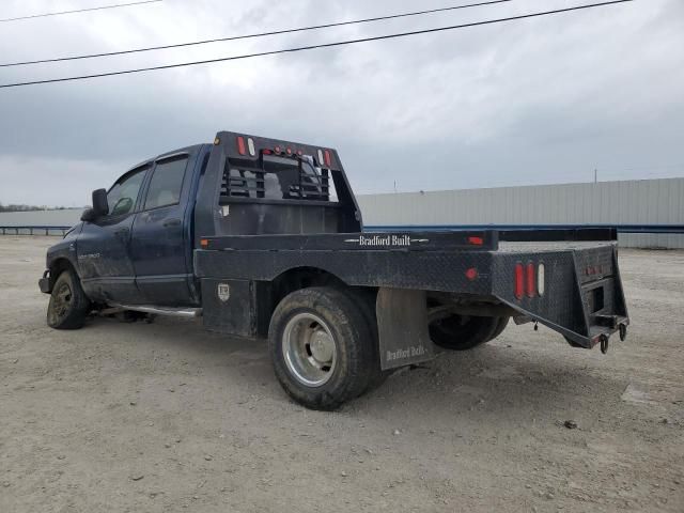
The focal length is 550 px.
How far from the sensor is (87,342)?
21.2ft

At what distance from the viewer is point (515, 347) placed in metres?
5.98

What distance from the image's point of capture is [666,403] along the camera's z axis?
4.13 meters

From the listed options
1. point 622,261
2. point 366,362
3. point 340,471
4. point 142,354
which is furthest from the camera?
point 622,261

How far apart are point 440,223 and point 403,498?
26213 millimetres

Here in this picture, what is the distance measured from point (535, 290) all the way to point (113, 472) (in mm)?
2764

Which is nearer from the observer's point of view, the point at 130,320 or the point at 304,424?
the point at 304,424

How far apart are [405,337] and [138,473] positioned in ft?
6.34

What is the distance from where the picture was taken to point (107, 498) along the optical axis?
2867 millimetres

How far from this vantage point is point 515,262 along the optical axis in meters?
3.39

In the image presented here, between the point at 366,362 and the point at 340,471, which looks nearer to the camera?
the point at 340,471

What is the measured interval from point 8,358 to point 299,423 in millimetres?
3684

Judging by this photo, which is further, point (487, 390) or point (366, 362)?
point (487, 390)

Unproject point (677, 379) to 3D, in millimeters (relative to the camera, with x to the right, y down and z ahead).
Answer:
(2823, 1040, 4672)

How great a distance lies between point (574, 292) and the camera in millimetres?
3881

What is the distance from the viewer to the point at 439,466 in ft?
10.6

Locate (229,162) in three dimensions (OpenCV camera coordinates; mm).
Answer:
(-1144, -949, 5625)

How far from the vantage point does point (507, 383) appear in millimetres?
4742

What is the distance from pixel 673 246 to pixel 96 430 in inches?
922

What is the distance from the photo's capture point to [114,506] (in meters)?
2.79

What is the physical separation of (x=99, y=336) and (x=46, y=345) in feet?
2.03

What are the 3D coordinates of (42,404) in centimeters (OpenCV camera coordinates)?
(-233, 115, 431)

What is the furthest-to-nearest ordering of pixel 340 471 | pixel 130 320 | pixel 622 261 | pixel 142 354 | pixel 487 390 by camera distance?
pixel 622 261, pixel 130 320, pixel 142 354, pixel 487 390, pixel 340 471
